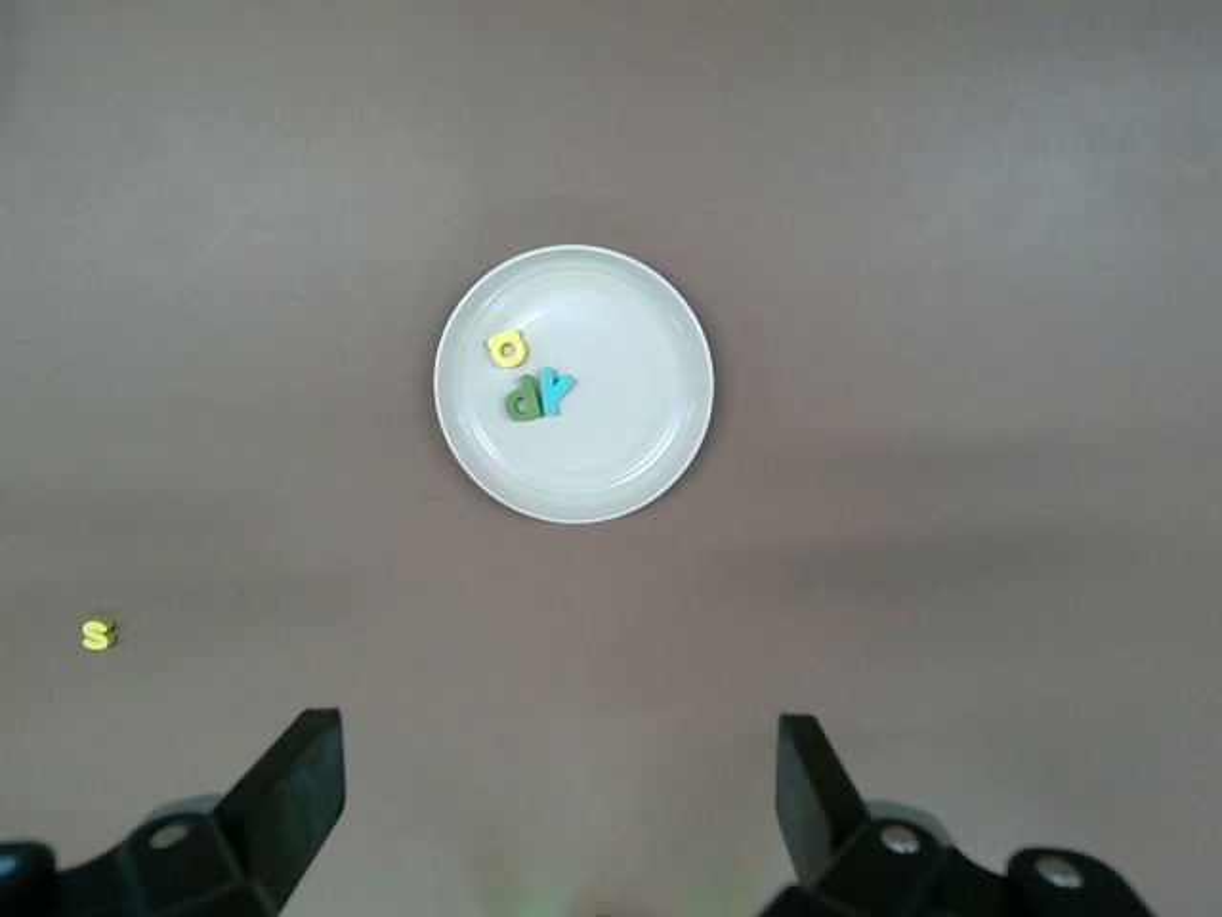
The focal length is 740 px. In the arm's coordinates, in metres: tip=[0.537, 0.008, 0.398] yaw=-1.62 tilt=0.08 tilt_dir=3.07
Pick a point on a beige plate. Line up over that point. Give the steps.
Beige plate: at (611, 314)
Where the gripper would land: (596, 437)
Offset right in the picture: about 0.013 m
Offset up in the picture: about 0.091 m
Picture right, in the arm's axes = (cos(yaw), sin(yaw)) = (cos(-1.62), sin(-1.62)) = (-0.049, -0.999)
Picture up, in the arm's axes = (-sin(yaw), cos(yaw)) = (0.999, -0.049)
Move = offset right * picture right + offset up * picture up = 0.013 * (-0.049, -0.999) + 0.091 * (0.999, -0.049) = (0.090, -0.017) m
New position = tip + move = (0.537, 0.008) + (0.090, -0.017) = (0.627, -0.009) m
Length of the move = sqrt(0.090^2 + (-0.017)^2) = 0.092 m
Already lined up (within 0.02 m)? 0.092 >= 0.02, so no
